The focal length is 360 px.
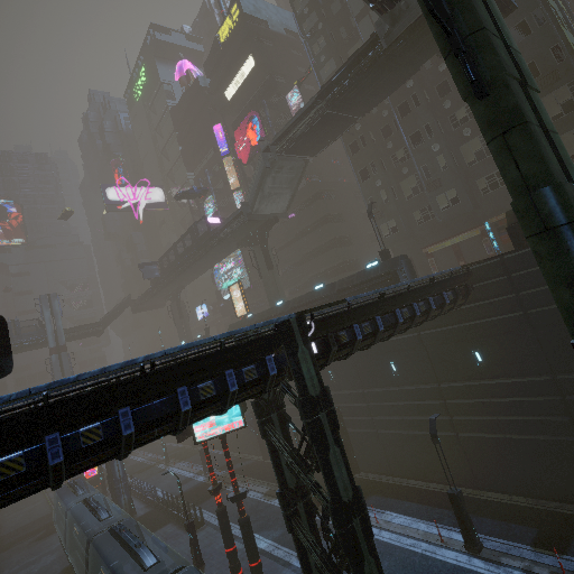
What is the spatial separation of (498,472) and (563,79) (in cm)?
2522

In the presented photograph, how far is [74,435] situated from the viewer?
24.2ft

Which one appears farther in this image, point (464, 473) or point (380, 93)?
point (380, 93)

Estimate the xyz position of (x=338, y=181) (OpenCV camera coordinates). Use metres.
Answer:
(6.75, -14.18, 46.85)

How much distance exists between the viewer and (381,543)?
19.7 metres

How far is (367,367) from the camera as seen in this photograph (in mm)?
26289

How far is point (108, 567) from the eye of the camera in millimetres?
17916

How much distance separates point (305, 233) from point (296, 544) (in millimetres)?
36401

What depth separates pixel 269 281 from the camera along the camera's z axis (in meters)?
38.6

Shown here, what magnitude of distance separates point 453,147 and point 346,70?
1202cm

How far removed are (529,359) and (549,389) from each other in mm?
1501

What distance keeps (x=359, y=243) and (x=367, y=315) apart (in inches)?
1215

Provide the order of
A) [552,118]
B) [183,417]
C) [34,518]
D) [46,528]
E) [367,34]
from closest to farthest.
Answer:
[183,417] < [552,118] < [367,34] < [46,528] < [34,518]

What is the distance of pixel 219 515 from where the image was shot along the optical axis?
19604 mm

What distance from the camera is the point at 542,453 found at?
1868cm

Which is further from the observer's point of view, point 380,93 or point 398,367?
point 380,93

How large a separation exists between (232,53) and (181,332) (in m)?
42.6

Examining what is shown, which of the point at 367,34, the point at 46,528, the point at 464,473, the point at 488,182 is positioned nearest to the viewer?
the point at 464,473

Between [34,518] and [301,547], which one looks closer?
[301,547]

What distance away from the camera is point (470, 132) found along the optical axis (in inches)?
1116

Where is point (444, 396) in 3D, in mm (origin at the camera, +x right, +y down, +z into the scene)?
(9257, 6347, 21970)

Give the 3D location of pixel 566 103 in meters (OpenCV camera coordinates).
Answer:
(18.91, -12.45, 23.83)

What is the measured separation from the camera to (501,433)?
65.5 ft
